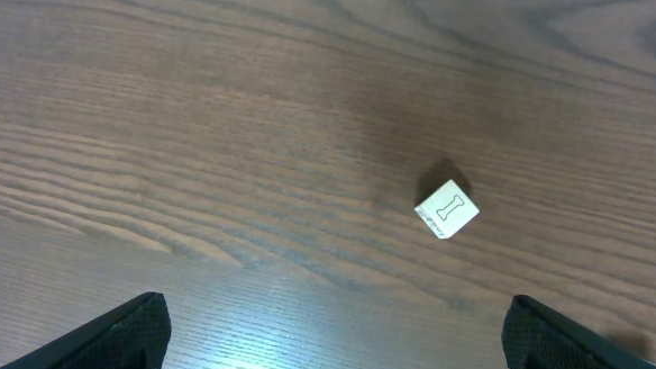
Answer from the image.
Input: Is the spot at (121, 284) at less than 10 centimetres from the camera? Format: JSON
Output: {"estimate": false}
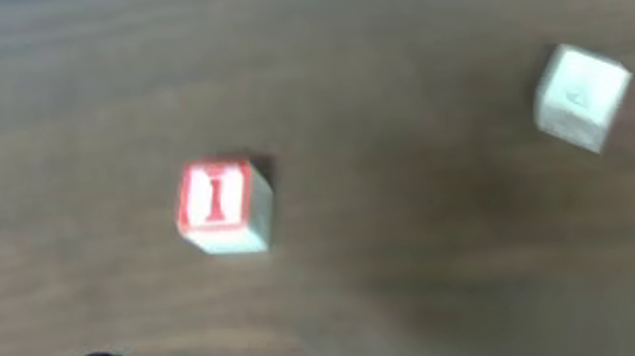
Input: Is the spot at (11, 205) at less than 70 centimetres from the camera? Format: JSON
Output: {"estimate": true}
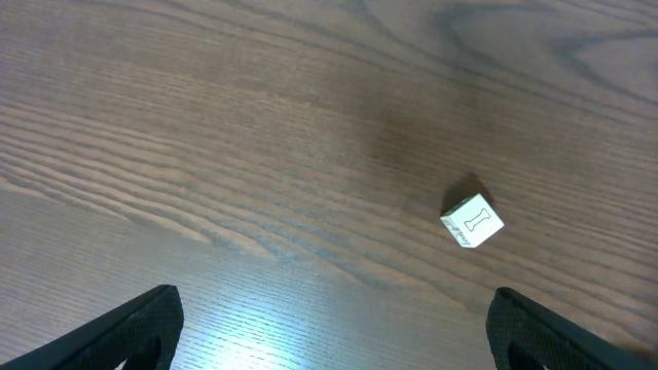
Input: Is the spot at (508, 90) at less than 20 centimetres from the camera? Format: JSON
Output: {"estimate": false}
